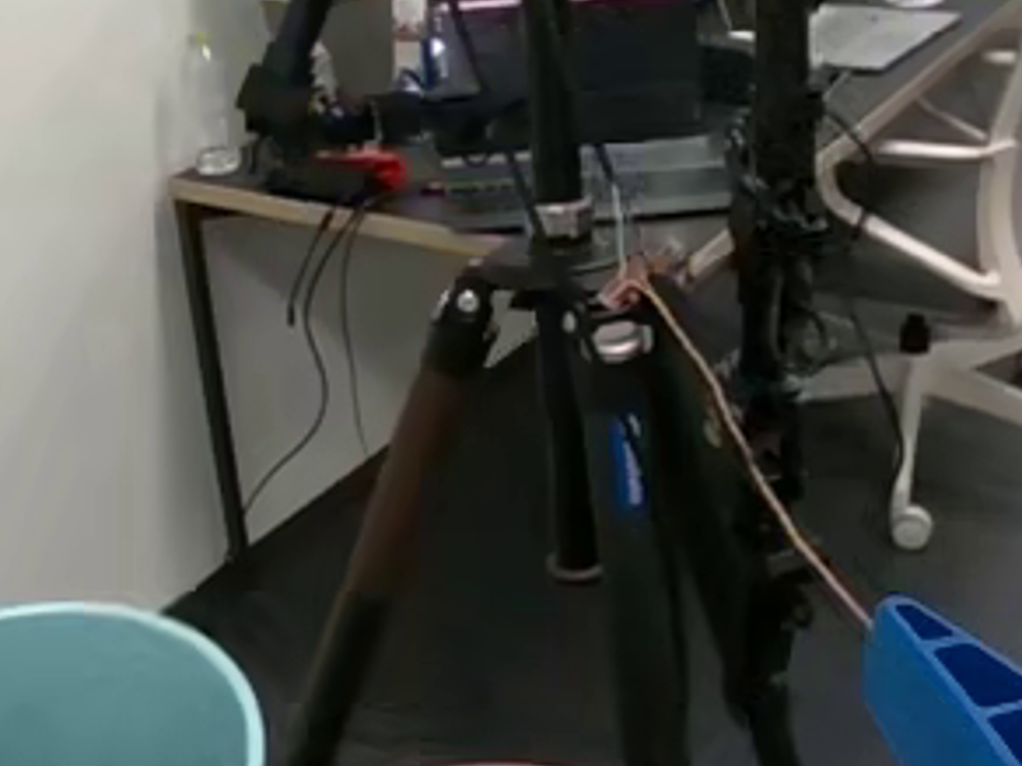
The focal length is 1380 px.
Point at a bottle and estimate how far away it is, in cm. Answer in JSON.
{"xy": [208, 110], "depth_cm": 203.8}
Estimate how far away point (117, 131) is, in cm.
191.2
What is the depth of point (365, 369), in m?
2.426
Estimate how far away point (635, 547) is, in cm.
81.9
